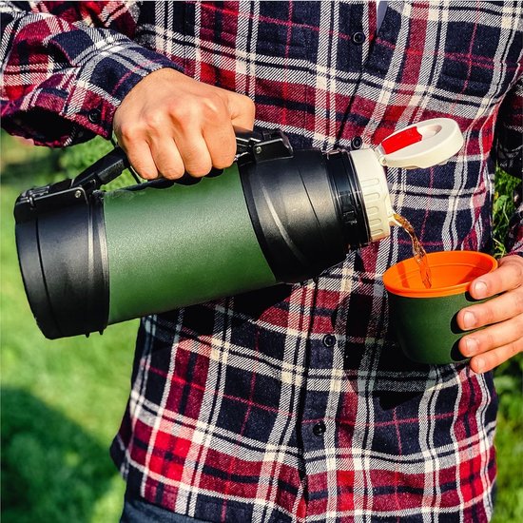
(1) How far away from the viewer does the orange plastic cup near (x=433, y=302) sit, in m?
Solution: Around 0.864 m.
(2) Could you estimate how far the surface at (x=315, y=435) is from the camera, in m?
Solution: Around 0.973 m.
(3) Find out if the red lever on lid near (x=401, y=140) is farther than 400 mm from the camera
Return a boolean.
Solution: True
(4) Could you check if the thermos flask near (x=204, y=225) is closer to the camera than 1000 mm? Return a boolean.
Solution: True
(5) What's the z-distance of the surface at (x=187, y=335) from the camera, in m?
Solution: Around 1.008 m.
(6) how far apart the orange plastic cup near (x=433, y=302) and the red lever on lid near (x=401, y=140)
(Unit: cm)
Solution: Around 11.9 cm.
